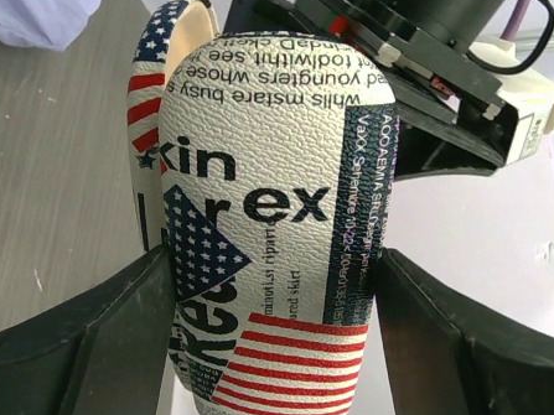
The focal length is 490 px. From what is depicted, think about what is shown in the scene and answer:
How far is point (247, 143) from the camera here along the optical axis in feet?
0.368

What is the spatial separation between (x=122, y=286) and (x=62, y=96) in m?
0.485

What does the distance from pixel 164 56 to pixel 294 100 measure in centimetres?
3.8

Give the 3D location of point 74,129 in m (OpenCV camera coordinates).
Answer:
(-0.226, -0.088, 0.544)

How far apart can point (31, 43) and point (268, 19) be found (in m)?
0.298

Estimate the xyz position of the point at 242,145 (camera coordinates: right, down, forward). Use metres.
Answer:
(-0.008, -0.014, 0.112)

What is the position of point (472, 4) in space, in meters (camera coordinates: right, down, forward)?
(0.073, -0.076, 0.178)

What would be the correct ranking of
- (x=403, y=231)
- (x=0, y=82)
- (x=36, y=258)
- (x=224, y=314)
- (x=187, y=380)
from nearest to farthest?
(x=224, y=314) → (x=187, y=380) → (x=0, y=82) → (x=36, y=258) → (x=403, y=231)

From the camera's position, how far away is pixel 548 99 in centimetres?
23.0

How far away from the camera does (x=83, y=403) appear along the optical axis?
0.080 meters

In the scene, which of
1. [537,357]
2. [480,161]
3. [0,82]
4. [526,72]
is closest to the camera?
[537,357]

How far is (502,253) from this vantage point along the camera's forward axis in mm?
725

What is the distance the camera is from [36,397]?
0.065 metres

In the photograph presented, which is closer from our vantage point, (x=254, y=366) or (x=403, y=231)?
(x=254, y=366)

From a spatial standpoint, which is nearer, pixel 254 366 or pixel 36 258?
pixel 254 366

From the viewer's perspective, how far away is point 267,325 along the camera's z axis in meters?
0.138

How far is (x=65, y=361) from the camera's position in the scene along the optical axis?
73 mm

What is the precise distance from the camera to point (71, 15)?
419 millimetres

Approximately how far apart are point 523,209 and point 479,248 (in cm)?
9.2

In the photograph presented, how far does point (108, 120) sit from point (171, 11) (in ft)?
1.690

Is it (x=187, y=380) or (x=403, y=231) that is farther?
(x=403, y=231)

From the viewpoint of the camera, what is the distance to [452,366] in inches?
3.17

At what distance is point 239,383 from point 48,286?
0.409m
